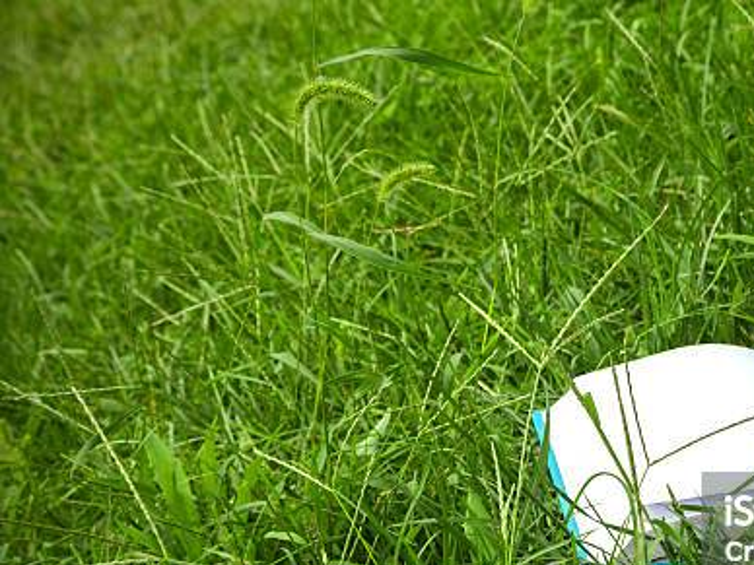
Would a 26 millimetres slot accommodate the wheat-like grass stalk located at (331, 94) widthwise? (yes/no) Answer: Yes
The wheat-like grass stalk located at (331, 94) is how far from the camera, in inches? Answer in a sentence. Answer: Relative to the camera, the wheat-like grass stalk located at (331, 94) sits at a depth of 43 inches.
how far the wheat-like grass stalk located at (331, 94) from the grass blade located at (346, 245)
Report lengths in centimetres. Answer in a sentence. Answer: The real-world distance between the wheat-like grass stalk located at (331, 94) and the grass blade located at (346, 245) is approximately 9 centimetres.
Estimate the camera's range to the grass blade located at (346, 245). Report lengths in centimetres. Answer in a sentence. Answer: The depth of the grass blade located at (346, 245) is 113 centimetres.
